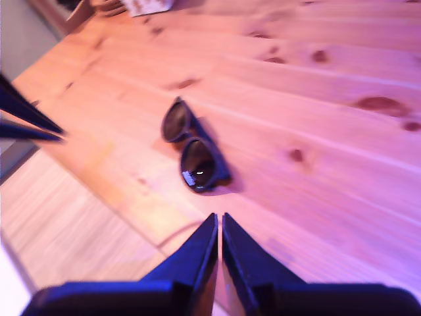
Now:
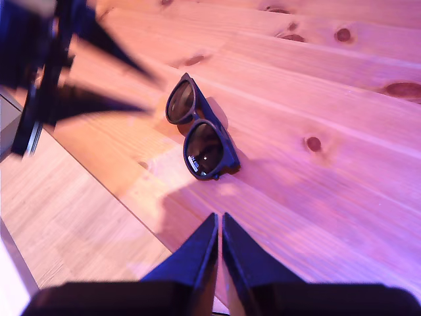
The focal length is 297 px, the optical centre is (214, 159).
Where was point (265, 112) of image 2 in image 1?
[253, 129]
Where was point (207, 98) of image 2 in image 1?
[199, 117]
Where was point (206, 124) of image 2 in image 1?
[199, 141]
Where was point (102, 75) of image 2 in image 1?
[99, 100]
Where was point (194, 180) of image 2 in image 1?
[190, 193]
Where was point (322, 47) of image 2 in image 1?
[302, 68]
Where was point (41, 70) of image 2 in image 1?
moved
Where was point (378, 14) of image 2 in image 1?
[351, 36]
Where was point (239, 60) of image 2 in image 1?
[227, 82]
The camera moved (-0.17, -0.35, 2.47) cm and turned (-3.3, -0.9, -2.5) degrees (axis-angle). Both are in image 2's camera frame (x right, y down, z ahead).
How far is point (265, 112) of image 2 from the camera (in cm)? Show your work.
In image 1: (253, 129)
Lens distortion: small
Without the rotation = (253, 129) rotated by (3.3, 0.9, 2.5) degrees = (260, 113)
Disparity in x = 260 - 265 = -5 px, too small to triangulate
Depth by eye: about 31.3 cm
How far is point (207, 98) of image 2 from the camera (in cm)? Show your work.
In image 1: (199, 117)
Lens distortion: small
Without the rotation = (199, 117) rotated by (3.3, 0.9, 2.5) degrees = (206, 99)
Disparity in x = 206 - 207 = -1 px, too small to triangulate
Depth by eye: about 36.0 cm
